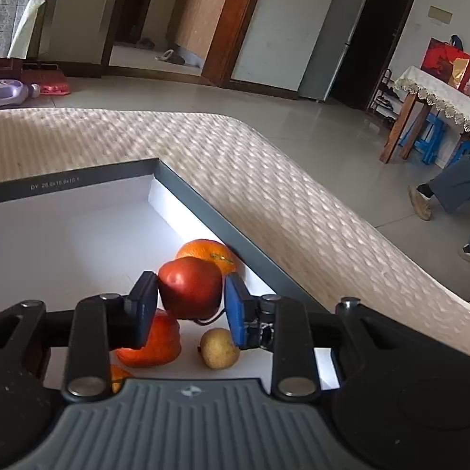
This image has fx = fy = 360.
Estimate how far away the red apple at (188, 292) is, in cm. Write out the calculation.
True span ≈ 2.7 cm
Edges: (185, 319), (194, 256)
Apparent span = √((194 - 185)² + (319 - 256)²) = 64 px
Depth = focal length × true span / apparent span = 360 × 2.7 / 64 = 15.2 cm
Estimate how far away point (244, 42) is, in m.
2.511
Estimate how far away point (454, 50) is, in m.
1.862
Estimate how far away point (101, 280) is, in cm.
22.4
